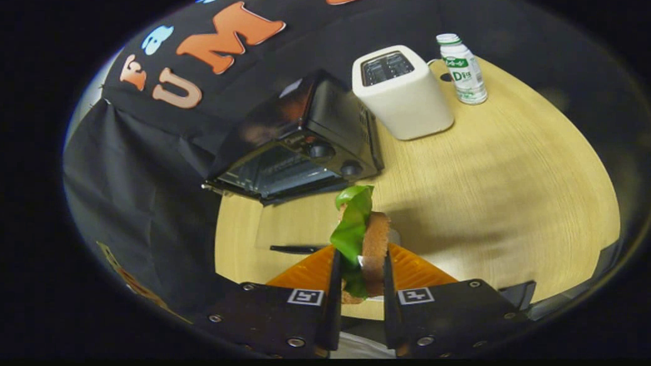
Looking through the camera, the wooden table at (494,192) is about 23.6 centimetres away.
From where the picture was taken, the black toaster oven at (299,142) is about 26.8 centimetres away.
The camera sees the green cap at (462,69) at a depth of 24.7 centimetres.
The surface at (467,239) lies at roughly 23.8 centimetres from the camera.
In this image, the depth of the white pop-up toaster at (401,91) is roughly 25.5 centimetres.
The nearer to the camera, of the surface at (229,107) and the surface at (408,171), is the surface at (408,171).
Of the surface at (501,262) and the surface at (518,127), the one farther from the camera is the surface at (518,127).
